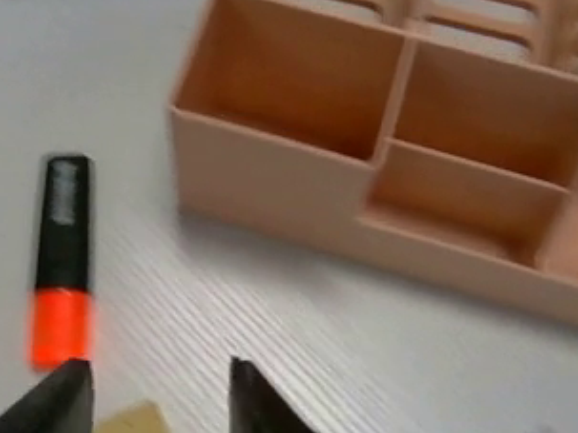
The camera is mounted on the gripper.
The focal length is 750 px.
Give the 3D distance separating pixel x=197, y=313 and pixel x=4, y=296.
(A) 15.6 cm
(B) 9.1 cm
B
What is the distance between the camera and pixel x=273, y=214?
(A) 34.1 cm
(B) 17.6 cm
A
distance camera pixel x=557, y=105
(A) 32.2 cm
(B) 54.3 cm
A
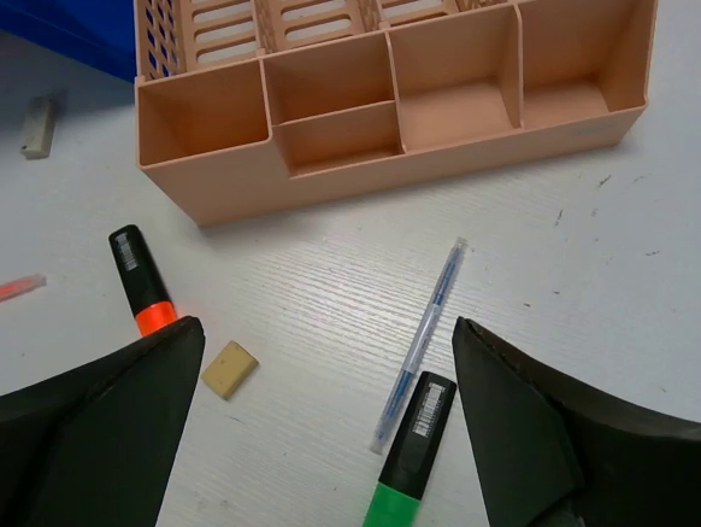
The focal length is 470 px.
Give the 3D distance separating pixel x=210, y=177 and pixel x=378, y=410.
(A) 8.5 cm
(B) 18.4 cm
B
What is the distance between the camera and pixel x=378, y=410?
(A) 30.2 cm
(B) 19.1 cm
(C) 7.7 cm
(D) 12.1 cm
A
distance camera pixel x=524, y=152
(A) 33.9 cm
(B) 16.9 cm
A
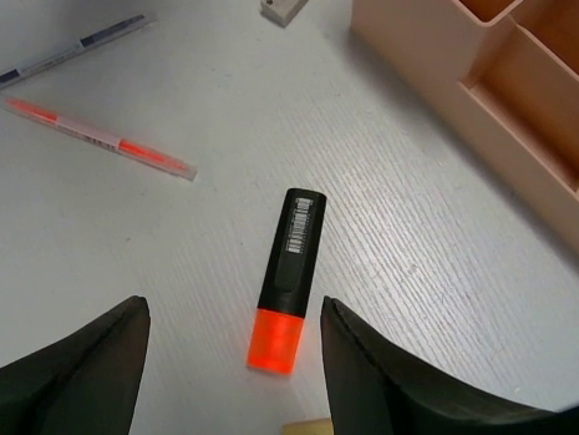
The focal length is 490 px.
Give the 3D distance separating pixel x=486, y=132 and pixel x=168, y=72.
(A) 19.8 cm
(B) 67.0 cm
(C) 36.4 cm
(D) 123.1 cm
A
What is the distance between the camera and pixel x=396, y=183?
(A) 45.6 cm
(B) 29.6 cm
B
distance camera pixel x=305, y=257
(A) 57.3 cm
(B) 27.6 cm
B
